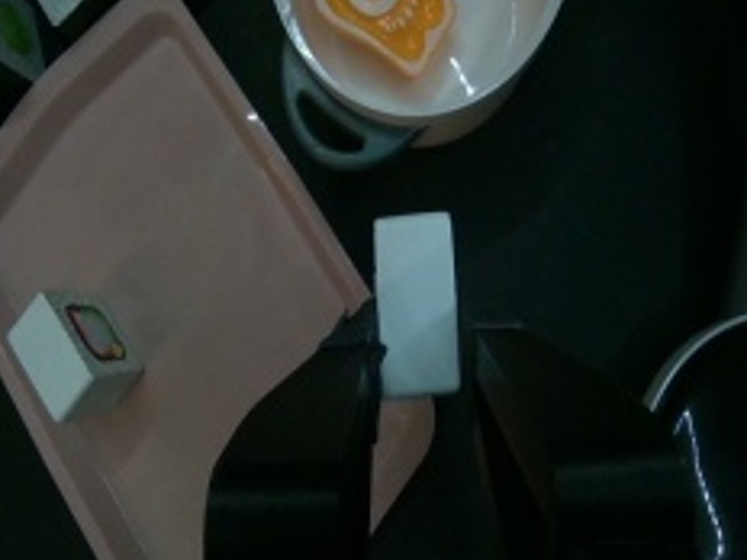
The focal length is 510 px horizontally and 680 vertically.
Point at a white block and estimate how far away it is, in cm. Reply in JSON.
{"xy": [416, 310], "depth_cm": 12.5}
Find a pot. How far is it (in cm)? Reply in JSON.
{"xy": [745, 477], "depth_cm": 20.8}
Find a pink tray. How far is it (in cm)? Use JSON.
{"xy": [140, 271], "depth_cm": 24.8}
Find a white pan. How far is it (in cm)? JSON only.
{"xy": [503, 17], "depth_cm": 22.9}
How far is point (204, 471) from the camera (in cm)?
23.4
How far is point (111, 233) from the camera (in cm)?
25.2
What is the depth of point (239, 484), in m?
0.073
